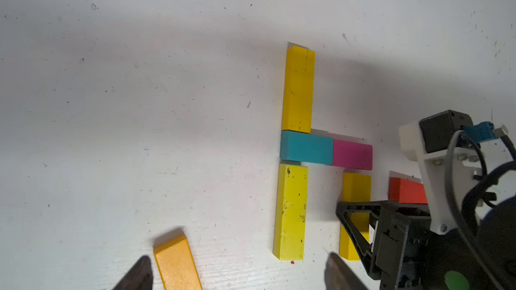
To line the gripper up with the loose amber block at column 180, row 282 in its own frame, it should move 4.7 cm left and 11.8 cm down.
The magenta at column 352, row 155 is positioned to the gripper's right.
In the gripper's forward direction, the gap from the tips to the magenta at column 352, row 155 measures 17.8 cm.
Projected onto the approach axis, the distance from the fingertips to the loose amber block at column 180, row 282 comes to 6.9 cm.
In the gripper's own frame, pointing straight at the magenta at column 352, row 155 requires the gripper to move down.
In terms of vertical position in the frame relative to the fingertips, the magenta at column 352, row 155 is further up.
